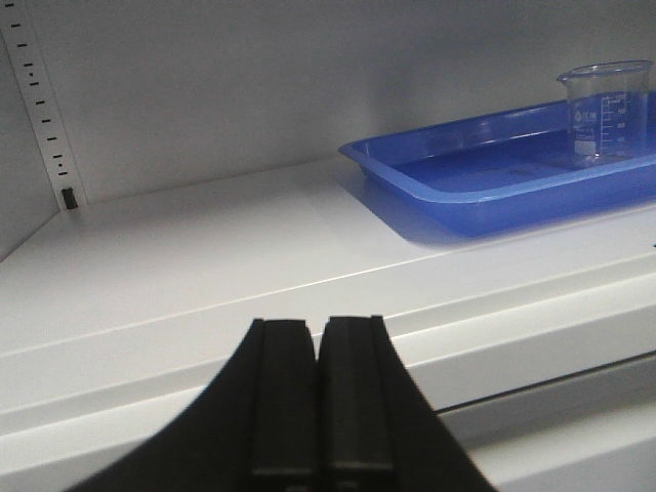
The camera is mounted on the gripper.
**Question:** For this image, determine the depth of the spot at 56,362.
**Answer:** 9.9 inches

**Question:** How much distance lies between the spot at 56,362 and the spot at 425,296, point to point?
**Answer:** 7.3 inches

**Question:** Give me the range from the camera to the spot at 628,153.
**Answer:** 16.2 inches

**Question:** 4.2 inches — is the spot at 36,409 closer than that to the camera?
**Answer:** no

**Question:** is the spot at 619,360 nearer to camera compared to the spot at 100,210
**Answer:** yes

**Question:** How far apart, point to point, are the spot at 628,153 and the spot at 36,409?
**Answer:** 17.3 inches

